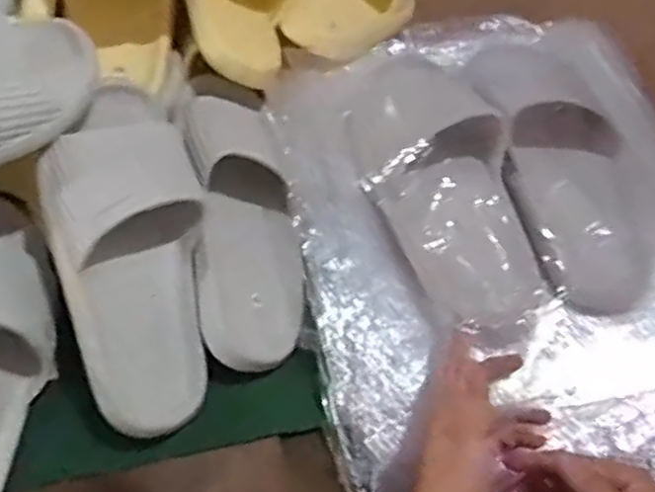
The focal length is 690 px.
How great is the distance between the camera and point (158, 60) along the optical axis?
61.0 cm

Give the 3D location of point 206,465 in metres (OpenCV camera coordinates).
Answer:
(-0.091, 0.166, 0.533)

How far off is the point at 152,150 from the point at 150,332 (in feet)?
0.46

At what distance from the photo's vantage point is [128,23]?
630 mm

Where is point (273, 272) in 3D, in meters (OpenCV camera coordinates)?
(-0.046, 0.022, 0.590)

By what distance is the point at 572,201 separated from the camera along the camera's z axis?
0.53 metres

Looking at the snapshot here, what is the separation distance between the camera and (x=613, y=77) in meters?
0.60

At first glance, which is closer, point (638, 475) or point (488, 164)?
point (638, 475)

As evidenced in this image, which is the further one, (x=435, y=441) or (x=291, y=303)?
(x=291, y=303)

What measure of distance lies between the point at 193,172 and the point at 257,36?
0.17m

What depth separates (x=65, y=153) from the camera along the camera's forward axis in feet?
1.70

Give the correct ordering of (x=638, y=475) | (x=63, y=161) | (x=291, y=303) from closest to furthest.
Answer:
(x=638, y=475)
(x=63, y=161)
(x=291, y=303)

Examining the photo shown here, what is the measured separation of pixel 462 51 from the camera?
678 mm

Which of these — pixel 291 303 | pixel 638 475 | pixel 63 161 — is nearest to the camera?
pixel 638 475

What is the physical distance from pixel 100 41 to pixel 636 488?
55.8cm

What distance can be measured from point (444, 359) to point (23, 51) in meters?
0.37

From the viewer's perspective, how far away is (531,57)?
24.87 inches

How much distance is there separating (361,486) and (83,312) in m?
0.24

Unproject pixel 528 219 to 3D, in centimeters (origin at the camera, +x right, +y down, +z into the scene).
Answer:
(16.2, -2.1, 55.3)

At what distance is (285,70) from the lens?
24.09 inches

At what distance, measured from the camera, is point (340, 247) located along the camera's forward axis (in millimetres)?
563

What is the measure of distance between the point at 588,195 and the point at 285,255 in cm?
25.4

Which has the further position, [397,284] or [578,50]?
[578,50]
